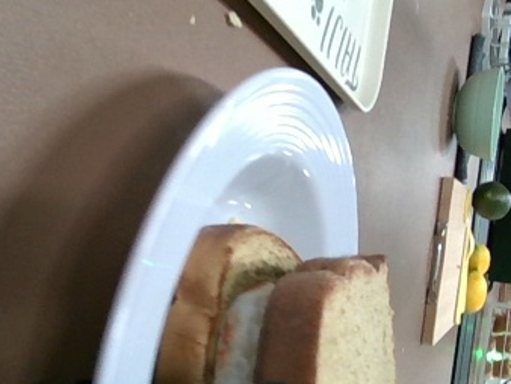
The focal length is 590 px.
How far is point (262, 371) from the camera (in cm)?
17.4
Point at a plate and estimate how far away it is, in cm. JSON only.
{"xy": [266, 161], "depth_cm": 21.8}
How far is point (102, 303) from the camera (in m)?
0.182
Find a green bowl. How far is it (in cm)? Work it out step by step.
Location: (478, 111)
Edge pixels: (473, 155), (482, 71)
Apparent size = √((482 − 473)² + (155 − 71)²) = 84 px
Actual size ≈ 11.8 cm
Depth = focal length × actual size / apparent size = 590 × 11.8 / 84 = 82.9 cm
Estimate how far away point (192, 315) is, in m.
0.192
